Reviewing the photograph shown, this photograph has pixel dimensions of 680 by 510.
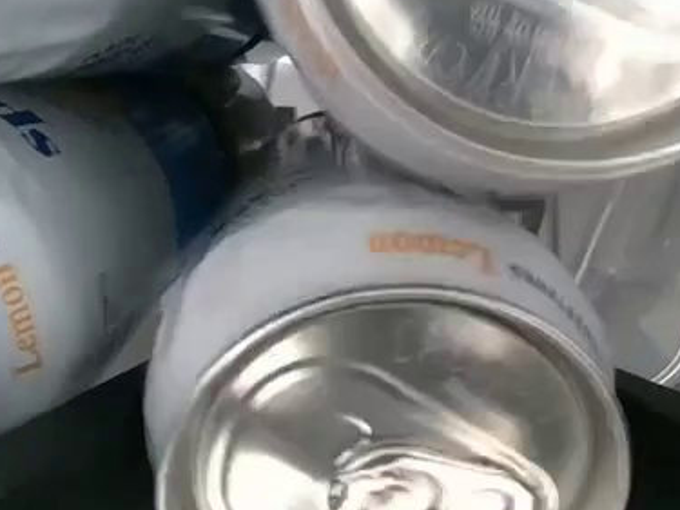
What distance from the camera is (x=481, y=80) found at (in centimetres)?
7.5

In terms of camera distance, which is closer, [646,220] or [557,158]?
[557,158]

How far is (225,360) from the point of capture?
0.070 metres

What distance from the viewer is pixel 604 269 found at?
0.188m

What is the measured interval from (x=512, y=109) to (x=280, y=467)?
0.180ft

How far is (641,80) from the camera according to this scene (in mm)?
74

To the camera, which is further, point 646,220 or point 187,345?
point 646,220

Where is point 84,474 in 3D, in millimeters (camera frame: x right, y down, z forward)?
(-31, 27, 70)

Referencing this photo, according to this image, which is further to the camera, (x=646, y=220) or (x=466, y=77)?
(x=646, y=220)

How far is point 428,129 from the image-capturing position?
0.252 ft

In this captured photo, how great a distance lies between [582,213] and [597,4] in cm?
12.2

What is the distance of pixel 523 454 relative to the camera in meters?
0.076

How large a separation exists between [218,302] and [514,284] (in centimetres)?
3.8

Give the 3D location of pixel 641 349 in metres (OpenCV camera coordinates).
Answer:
(0.101, 0.032, 0.197)

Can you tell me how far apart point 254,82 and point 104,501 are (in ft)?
0.410

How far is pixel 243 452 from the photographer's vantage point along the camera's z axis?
0.074m

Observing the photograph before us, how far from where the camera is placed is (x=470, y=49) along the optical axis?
7.4 centimetres

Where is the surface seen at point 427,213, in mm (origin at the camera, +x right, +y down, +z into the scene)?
(12, -6, 83)

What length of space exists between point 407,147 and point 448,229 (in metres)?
0.013

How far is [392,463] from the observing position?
0.243 feet
